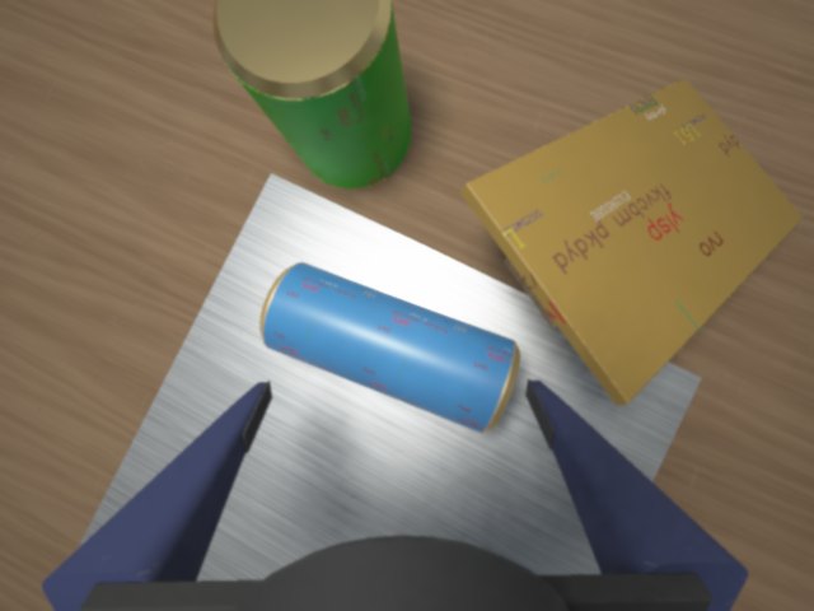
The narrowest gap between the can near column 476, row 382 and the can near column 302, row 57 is 5.4 cm.
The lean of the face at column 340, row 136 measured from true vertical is 0°.
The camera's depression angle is 83°.
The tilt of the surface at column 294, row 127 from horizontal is 90°.
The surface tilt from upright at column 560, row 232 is 62°.
